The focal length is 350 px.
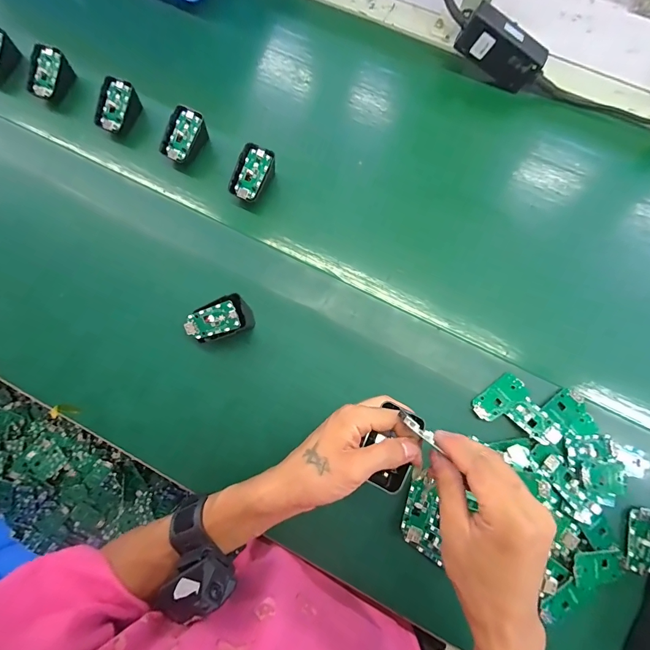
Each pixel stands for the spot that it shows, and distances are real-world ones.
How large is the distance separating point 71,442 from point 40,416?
0.334 feet

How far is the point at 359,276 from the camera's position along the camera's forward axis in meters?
0.45

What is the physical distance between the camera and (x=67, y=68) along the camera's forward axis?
1.674 feet

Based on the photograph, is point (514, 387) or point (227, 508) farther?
point (514, 387)

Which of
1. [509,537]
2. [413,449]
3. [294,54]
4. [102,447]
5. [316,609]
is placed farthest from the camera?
[102,447]

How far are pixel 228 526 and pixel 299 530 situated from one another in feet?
0.49

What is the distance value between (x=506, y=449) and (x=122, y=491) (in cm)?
72.8

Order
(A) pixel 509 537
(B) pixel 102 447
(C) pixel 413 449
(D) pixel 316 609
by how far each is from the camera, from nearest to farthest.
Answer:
(A) pixel 509 537 → (C) pixel 413 449 → (D) pixel 316 609 → (B) pixel 102 447

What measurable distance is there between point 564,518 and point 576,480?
0.04m

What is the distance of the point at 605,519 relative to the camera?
1.217 feet

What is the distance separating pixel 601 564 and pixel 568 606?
0.05 m

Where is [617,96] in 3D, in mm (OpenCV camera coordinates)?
(413, -323, 495)

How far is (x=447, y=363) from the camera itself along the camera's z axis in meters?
0.41

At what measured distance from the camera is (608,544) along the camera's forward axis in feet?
1.20

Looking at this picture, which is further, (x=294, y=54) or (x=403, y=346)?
(x=294, y=54)

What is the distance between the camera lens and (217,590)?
0.26 m

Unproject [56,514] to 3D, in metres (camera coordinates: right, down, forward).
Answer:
(-0.539, 0.380, 0.701)

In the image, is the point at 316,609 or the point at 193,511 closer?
the point at 193,511

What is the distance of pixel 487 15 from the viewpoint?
0.45 meters

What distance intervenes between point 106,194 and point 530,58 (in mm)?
585

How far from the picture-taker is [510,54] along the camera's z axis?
46.6 centimetres

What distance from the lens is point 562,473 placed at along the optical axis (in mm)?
370

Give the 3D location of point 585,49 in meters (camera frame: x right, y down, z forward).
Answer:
(0.397, -0.420, 0.533)
